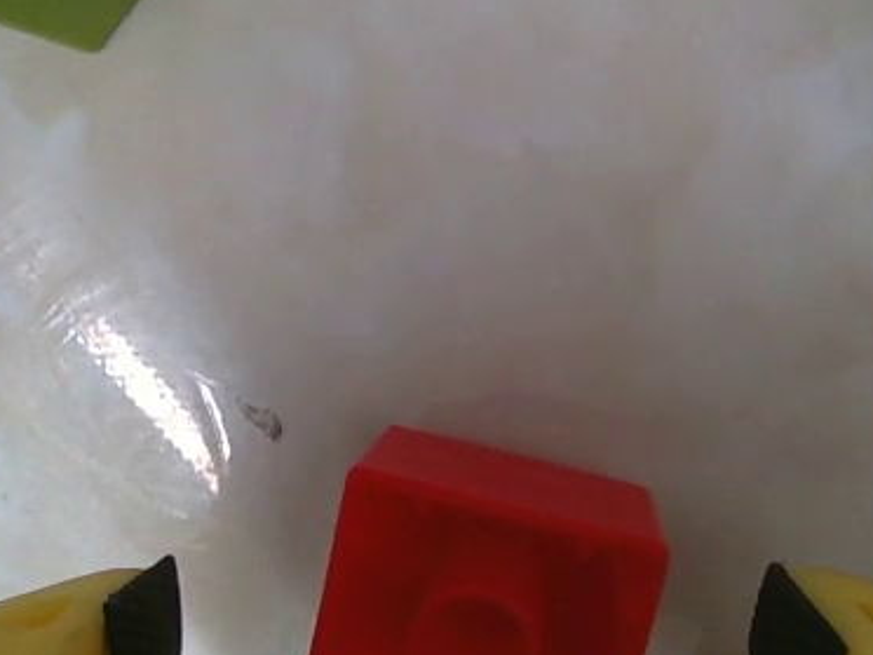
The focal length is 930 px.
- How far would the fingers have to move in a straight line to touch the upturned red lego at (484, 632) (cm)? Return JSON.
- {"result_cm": 0.3}
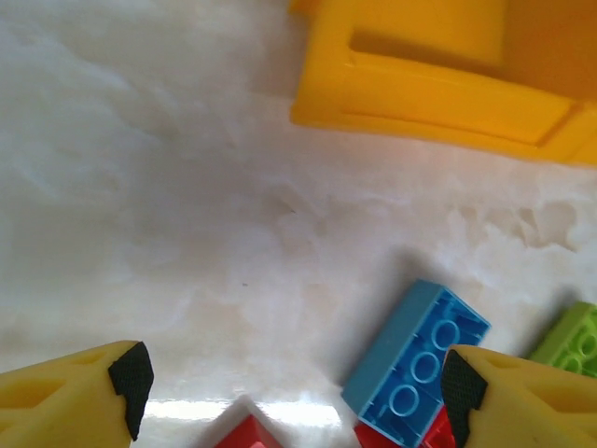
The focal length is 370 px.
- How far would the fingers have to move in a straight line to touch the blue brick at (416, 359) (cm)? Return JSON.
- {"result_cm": 8.0}
